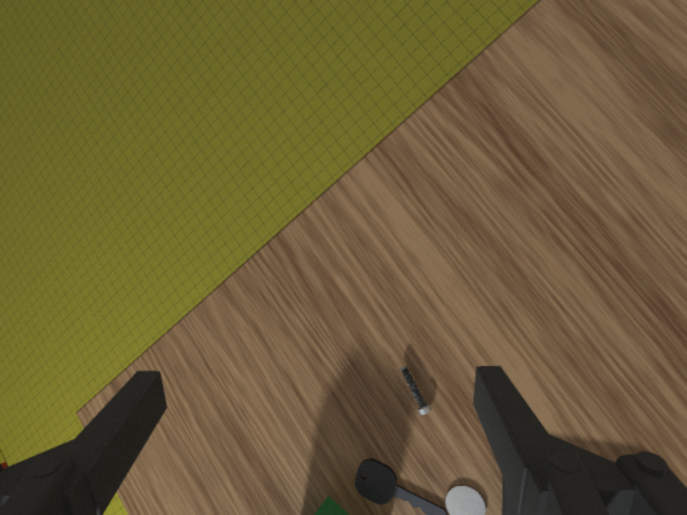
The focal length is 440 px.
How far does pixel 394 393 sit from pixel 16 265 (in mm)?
1557

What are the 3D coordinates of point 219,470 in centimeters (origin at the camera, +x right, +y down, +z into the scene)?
(-9.1, 15.6, 32.4)

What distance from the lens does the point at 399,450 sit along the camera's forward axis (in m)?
0.273

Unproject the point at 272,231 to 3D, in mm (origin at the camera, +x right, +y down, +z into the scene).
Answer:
(-171, -63, 1055)

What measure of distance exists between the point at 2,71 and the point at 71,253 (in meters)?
0.647

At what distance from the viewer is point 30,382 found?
139.3 centimetres

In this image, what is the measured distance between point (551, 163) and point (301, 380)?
0.202m

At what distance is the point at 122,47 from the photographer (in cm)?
121.0

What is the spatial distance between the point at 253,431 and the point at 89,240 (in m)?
1.191

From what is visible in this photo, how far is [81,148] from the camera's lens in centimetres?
128.1

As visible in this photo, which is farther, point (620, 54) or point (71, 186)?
point (71, 186)

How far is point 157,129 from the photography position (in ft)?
3.854

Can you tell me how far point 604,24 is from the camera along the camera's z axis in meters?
0.226

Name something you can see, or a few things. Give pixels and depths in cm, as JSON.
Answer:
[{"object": "bolt", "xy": [415, 392], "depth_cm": 26.2}, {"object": "coin", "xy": [465, 501], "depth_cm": 25.7}, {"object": "key", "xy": [388, 487], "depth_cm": 27.3}]

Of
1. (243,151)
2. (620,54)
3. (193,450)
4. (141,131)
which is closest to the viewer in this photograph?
(620,54)

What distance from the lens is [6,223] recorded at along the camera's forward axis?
4.632 ft

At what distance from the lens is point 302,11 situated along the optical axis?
1009mm

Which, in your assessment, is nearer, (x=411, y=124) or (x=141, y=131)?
(x=411, y=124)
